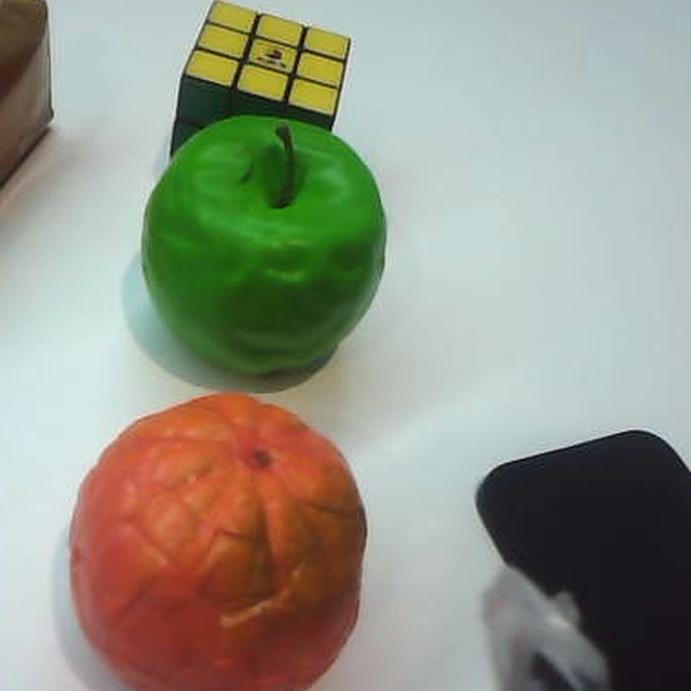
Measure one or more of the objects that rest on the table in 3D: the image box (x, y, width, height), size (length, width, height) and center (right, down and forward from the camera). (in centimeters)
green apple: [141, 116, 245, 258], [6.8, 6.2, 7.0], [-3.1, -2.3, 26.4] cm

